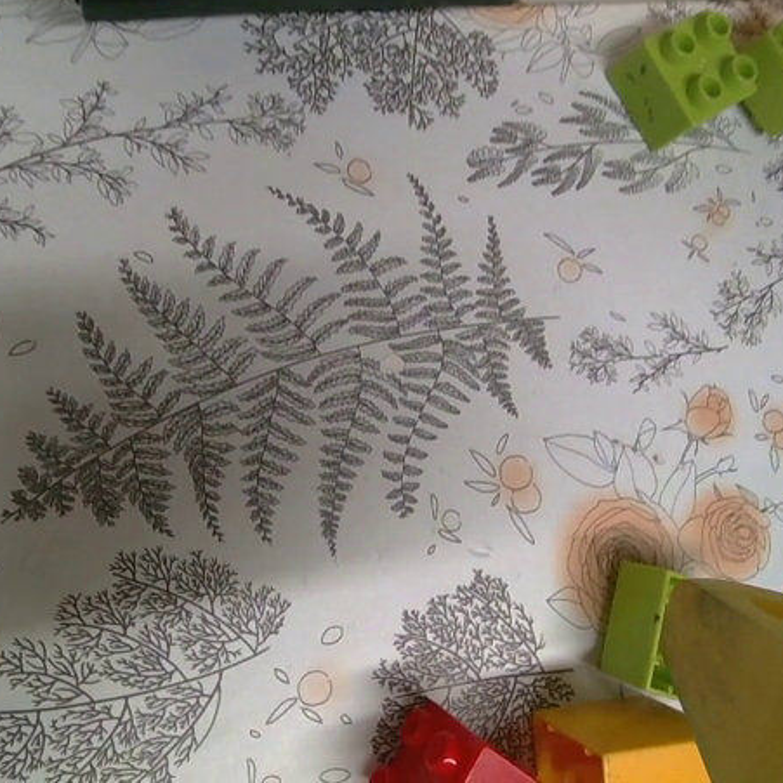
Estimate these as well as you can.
(1) In the camera's image, would moving the red lego seen at (441, 752) straight to the left head it toward the green brick seen at (631, 648)? Answer in JSON.
Solution: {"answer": "no"}
(2) Dragging the mouse pointer from the green brick seen at (631, 648) to the red lego seen at (441, 752) in this image, which way would it move, left or right? Answer in JSON.
Solution: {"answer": "left"}
(3) In a selfie-style mirrored version of this photo, is the lime green lego seen at (684, 75) on the left side? Answer in JSON.
Solution: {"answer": "yes"}
